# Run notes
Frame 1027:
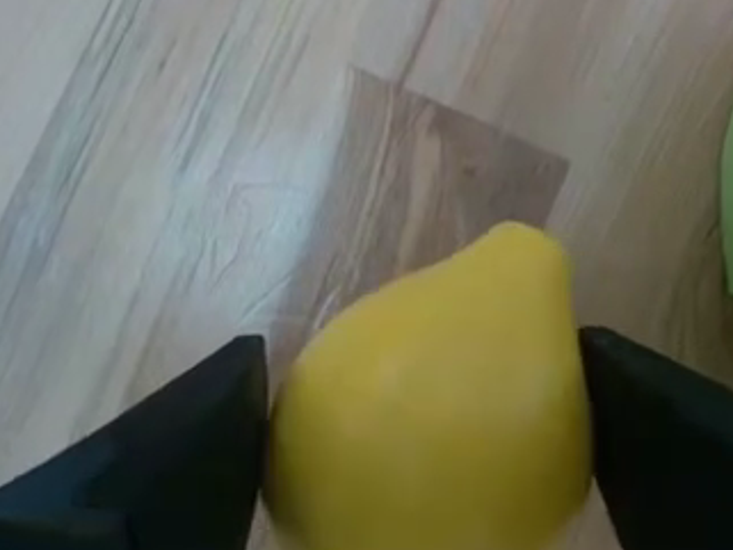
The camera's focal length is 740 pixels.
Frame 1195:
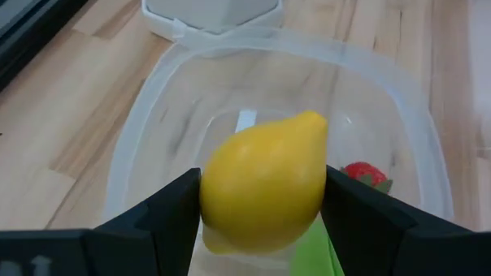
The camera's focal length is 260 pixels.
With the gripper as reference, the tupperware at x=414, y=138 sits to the right.
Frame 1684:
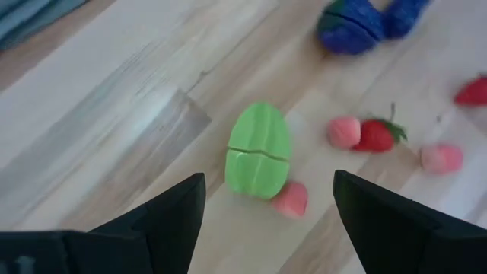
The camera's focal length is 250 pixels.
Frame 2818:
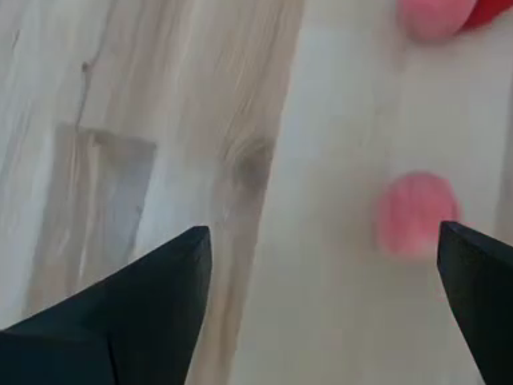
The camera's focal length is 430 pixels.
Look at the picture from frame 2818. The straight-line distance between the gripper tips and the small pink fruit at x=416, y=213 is two inches.
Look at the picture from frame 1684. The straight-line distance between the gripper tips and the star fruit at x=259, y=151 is three inches.
